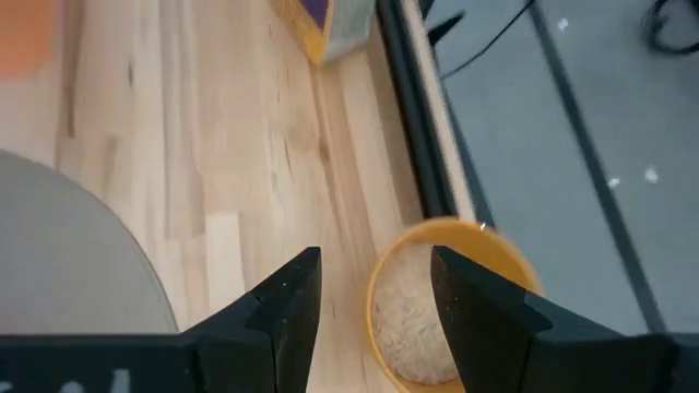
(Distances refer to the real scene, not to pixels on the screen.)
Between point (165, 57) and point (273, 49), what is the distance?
0.085 metres

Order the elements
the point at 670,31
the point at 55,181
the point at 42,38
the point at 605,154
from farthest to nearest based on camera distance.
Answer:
the point at 670,31 > the point at 605,154 > the point at 42,38 > the point at 55,181

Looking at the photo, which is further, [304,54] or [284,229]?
[304,54]

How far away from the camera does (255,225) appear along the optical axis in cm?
24.7

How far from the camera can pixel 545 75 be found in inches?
53.69

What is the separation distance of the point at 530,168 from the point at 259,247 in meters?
1.216

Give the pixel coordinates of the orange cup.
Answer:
[411,300]

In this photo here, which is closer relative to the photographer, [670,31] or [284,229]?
[284,229]

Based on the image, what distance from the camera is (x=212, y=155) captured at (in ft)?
0.848

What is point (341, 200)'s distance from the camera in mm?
261

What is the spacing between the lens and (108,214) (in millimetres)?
236

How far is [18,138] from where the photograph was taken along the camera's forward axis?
243 millimetres

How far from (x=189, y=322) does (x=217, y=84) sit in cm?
17.7

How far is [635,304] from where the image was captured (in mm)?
1141

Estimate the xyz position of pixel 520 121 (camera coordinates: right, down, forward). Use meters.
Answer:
(0.631, -0.280, 1.280)

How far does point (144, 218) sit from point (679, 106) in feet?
6.262

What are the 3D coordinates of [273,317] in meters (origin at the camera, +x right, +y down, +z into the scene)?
(-0.013, 0.021, 0.064)

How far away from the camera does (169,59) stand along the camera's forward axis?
27.7 cm
